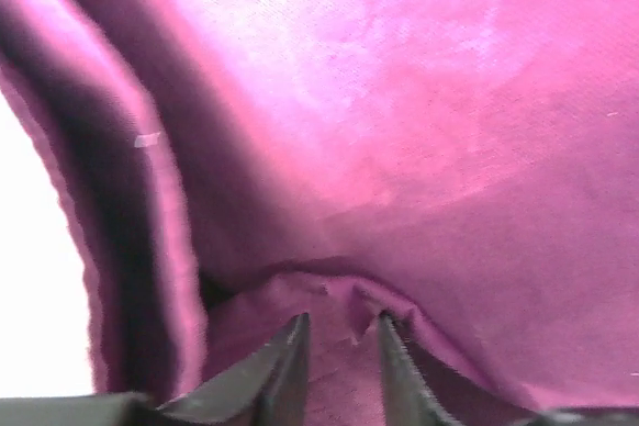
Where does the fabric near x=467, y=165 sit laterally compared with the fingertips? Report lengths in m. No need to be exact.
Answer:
0.03 meters to the right
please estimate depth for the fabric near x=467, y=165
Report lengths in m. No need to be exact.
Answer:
0.10 meters
